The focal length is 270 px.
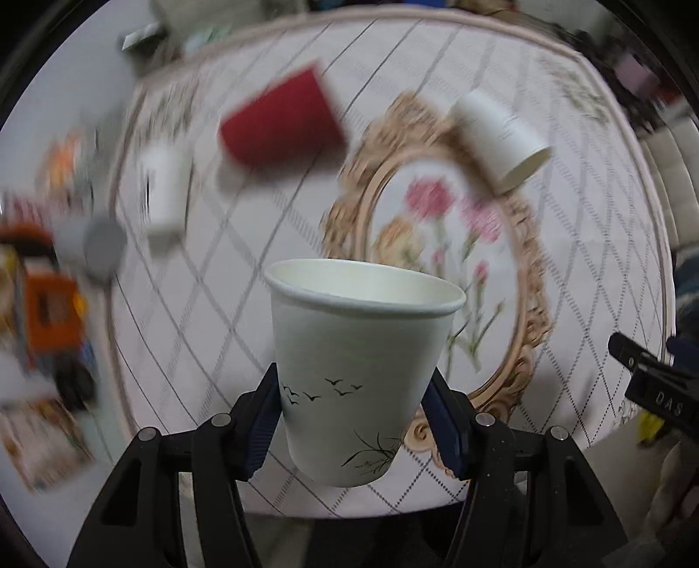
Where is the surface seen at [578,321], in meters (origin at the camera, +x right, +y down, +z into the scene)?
(0.258, 0.029, 0.223)

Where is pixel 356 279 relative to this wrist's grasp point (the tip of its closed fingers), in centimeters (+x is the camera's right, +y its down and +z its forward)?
(0.3, -4.3, 0.2)

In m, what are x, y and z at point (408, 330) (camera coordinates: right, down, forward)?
(0.015, 0.009, 0.071)

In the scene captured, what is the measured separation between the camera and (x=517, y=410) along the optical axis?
0.746 ft

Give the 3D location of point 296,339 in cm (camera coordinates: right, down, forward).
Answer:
(-1.6, 1.3, 7.8)

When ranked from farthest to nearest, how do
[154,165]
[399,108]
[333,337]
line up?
[399,108] > [154,165] > [333,337]

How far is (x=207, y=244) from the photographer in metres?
0.254

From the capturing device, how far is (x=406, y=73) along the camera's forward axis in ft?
0.791

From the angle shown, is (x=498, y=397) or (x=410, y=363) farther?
(x=498, y=397)

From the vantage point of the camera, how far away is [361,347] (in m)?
0.071

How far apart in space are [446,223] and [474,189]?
0.170 ft

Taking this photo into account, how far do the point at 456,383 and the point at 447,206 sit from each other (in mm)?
170

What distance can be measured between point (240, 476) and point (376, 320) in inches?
2.38

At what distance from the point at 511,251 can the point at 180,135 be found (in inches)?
16.92

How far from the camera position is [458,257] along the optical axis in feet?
0.772

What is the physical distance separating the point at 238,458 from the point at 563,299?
313mm

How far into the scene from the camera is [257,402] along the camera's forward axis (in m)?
0.086

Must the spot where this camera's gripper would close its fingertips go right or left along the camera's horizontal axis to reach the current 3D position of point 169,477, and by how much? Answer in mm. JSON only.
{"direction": "left", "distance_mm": 55}

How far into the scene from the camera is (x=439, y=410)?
0.084 meters

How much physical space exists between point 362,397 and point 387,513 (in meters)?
0.272

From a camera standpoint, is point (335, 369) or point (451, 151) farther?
point (451, 151)

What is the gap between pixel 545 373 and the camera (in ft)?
0.740

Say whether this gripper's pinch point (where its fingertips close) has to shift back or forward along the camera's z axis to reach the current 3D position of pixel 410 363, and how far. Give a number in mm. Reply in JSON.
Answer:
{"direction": "back", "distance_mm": 53}

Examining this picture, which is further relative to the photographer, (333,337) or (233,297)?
(233,297)

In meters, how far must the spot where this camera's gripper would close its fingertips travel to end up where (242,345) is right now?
0.161

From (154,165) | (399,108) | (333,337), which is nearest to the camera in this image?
(333,337)

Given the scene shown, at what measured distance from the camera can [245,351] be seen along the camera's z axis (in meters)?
0.249
